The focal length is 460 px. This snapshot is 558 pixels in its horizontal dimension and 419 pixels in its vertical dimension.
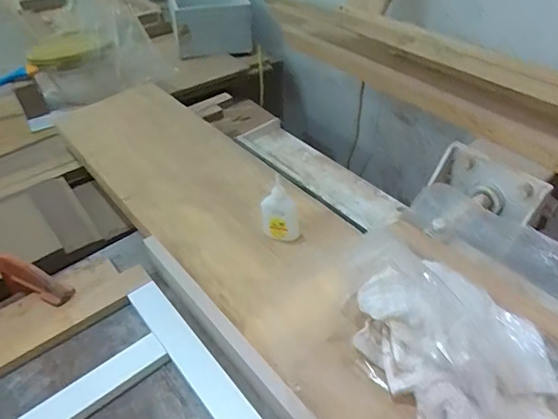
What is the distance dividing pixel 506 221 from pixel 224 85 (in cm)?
73.2

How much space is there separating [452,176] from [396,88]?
33.2 centimetres

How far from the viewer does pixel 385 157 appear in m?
1.196

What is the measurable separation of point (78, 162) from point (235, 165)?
0.321 metres

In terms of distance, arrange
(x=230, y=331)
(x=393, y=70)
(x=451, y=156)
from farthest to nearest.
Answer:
(x=393, y=70) > (x=451, y=156) > (x=230, y=331)

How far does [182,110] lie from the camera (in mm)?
1045

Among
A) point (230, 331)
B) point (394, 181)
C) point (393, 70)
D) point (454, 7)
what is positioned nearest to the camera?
point (230, 331)

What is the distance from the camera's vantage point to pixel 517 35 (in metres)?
0.801

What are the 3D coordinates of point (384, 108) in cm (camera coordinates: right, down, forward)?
(24.1, -23.0, 105.4)

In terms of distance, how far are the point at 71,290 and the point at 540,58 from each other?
32.89 inches

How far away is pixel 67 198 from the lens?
2.774ft

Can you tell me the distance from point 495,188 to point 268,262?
34.7 centimetres

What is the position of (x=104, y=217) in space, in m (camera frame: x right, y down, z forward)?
(-0.316, 0.015, 0.839)

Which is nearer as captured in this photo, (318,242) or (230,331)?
(230,331)

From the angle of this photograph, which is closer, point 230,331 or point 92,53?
point 230,331

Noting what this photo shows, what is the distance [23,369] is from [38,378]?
0.022m

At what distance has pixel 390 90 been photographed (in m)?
0.994

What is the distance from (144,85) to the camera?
98.5cm

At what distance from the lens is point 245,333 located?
0.502 metres

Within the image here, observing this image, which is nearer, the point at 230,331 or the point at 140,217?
the point at 230,331

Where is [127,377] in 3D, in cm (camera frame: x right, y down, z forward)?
(-16.3, 18.1, 50.0)

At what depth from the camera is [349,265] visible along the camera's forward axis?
1.741ft

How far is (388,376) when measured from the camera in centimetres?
42.6
